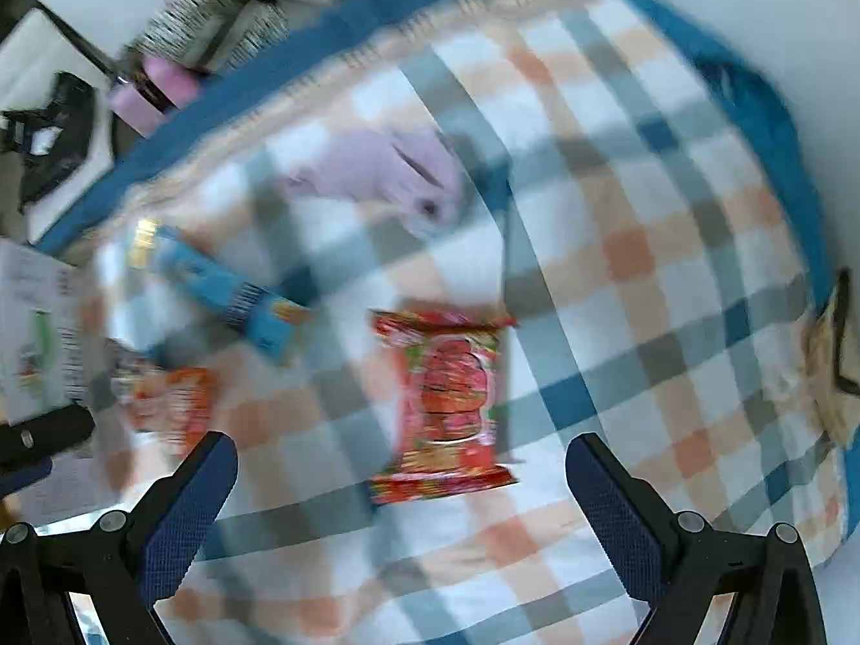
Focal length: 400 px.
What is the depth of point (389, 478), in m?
0.23
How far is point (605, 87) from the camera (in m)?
0.23
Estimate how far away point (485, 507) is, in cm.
22.4
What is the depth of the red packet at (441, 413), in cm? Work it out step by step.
True size ~ 11.1 cm
Edges: (440, 310), (443, 496)
Apparent size = sqrt((443 - 440)**2 + (496 - 310)**2) = 186 px
Distance from the camera = focal length * true size / apparent size = 400 * 11.1 / 186 = 23.9 cm
